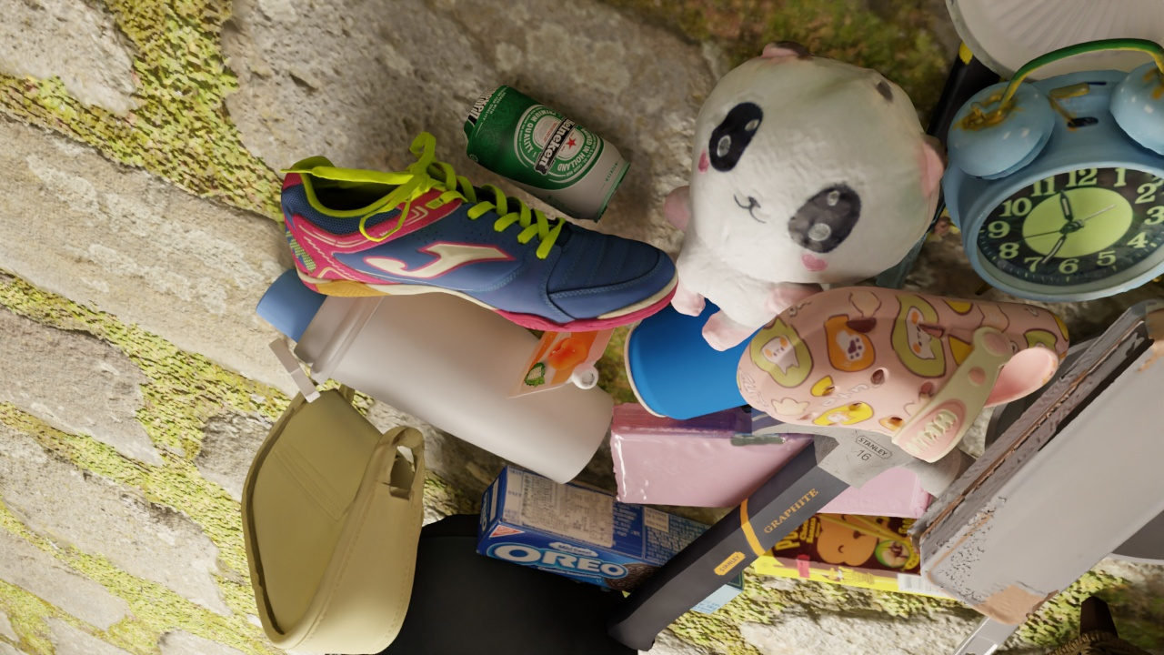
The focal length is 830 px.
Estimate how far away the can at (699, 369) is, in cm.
55.0
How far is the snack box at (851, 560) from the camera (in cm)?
64.6
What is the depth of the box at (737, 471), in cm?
61.6
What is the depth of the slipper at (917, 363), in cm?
44.6
